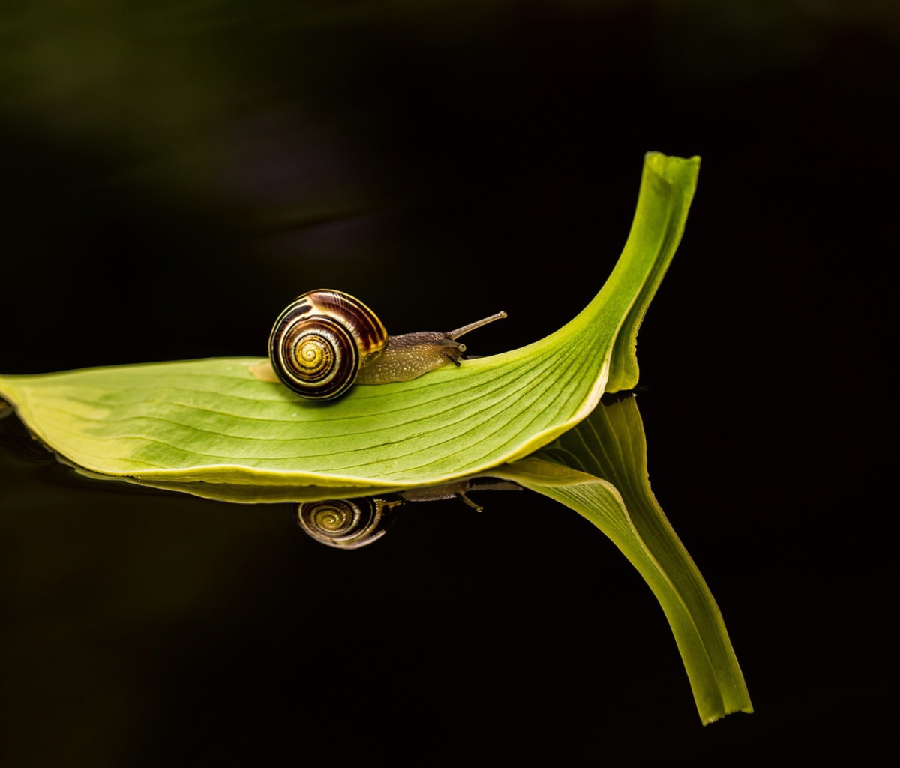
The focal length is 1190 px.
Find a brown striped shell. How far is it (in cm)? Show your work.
Pixel: (324, 343)
Endpoints: (278, 376), (369, 309)
Size in pixels = sqrt((369 - 278)^2 + (376 - 309)^2) = 113 px
Actual size ≈ 2.0 cm
Depth = focal length * actual size / size in pixels = 1190 * 2.0 / 113 = 21.1 cm
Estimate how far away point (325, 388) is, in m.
0.212
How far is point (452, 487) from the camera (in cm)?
20.1
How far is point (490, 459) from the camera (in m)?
0.197
